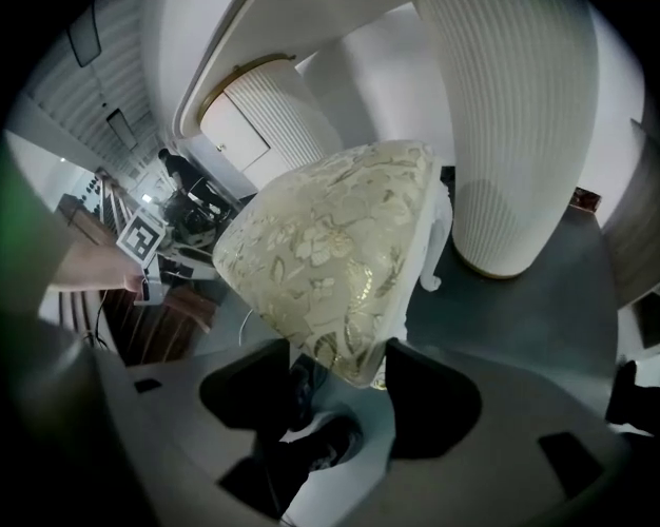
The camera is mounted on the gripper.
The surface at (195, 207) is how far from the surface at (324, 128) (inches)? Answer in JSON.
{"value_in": 123}
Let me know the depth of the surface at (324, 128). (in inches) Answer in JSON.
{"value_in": 18}
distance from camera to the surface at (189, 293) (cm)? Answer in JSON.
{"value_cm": 82}
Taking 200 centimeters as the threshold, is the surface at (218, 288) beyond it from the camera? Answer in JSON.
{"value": false}
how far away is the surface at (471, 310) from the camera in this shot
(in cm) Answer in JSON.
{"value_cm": 36}
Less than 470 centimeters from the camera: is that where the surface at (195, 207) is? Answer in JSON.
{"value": true}
